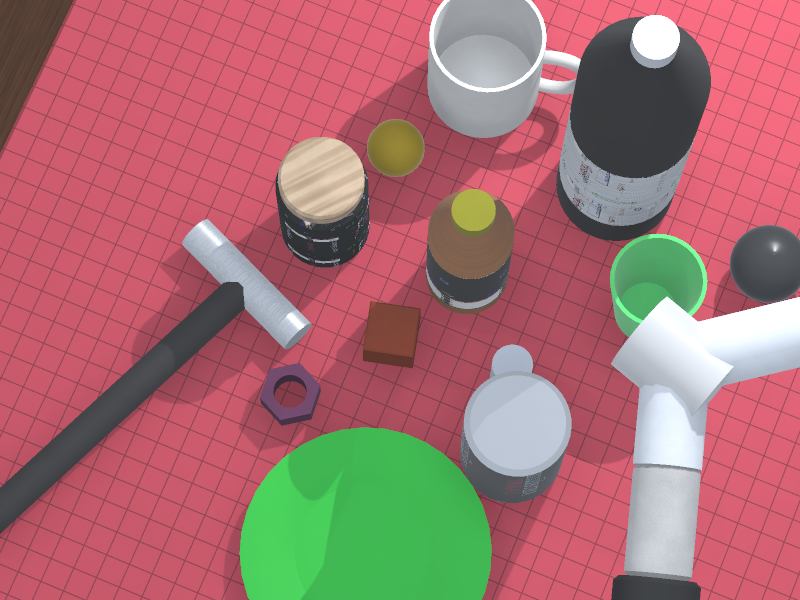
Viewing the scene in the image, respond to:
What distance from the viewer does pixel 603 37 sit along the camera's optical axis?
170.6 cm

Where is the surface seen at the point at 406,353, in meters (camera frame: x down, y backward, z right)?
(0.038, -1.866, 0.005)

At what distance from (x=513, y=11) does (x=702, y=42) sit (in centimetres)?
16.1

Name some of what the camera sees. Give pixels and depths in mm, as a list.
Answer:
- mug (490, 60): 1958 mm
- cup (655, 278): 1905 mm

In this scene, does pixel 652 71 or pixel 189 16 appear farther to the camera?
pixel 189 16

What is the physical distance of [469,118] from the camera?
1.908 m

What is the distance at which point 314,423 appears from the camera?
1.891 meters

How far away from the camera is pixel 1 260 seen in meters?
1.921

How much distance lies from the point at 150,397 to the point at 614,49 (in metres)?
0.452

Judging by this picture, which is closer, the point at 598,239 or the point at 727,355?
the point at 727,355

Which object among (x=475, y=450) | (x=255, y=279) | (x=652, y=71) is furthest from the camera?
(x=255, y=279)

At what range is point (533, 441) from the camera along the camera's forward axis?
69.90 inches

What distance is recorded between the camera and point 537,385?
178.6 centimetres

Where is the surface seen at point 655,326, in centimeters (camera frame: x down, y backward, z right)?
(1.7, -168.7, 16.6)

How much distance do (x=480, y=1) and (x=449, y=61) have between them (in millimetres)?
75

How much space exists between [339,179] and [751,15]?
374mm

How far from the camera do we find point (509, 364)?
1.854 meters

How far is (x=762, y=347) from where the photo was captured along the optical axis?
1679 millimetres
